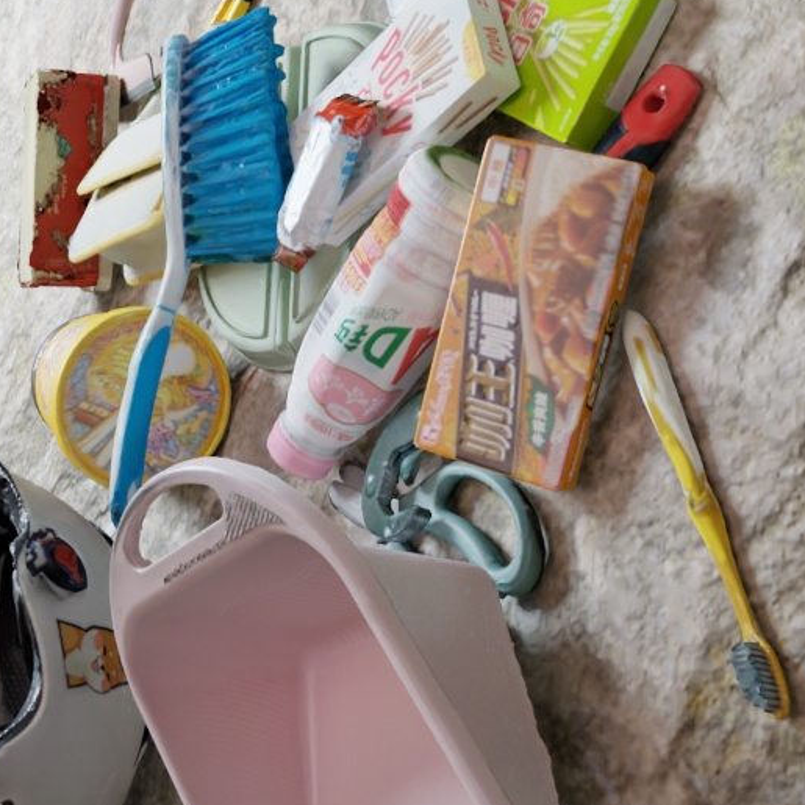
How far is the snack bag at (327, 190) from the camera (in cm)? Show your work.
Edges: (357, 96), (280, 264)
Real size across the view ≈ 10.1 cm
Apparent size = √((357 − 280)² + (264 − 96)²) = 185 px
Focal length ≈ 1430 px
Distance from the camera = focal length × real size / apparent size = 1430 × 10.1 / 185 = 78.1 cm
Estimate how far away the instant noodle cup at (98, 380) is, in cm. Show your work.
Edges: (31, 392), (231, 392)
Real size across the view ≈ 13.3 cm
Apparent size = 231 − 31 = 200 px
Distance from the camera = focal length × real size / apparent size = 1430 × 13.3 / 200 = 95.1 cm
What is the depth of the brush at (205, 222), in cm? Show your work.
Edges: (182, 35), (116, 524)
Real size across the view ≈ 29.5 cm
Apparent size = √((182 − 116)² + (524 − 35)²) = 493 px
Distance from the camera = focal length × real size / apparent size = 1430 × 29.5 / 493 = 85.6 cm
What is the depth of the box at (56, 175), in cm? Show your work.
Edges: (74, 71), (64, 287)
Real size across the view ≈ 16.8 cm
Apparent size = √((74 − 64)² + (287 − 71)²) = 216 px
Distance from the camera = focal length × real size / apparent size = 1430 × 16.8 / 216 = 111.2 cm
